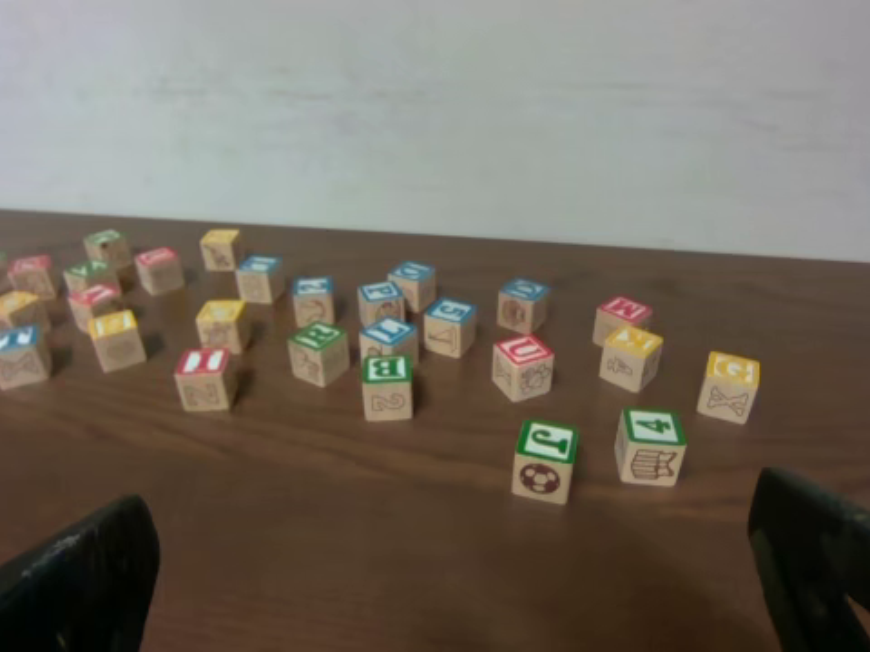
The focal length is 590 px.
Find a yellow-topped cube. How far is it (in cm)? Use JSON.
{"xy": [633, 346], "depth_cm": 39.0}
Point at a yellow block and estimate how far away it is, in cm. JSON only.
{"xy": [729, 368], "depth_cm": 36.9}
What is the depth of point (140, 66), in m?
0.599
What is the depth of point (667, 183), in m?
0.566
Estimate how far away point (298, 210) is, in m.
0.650
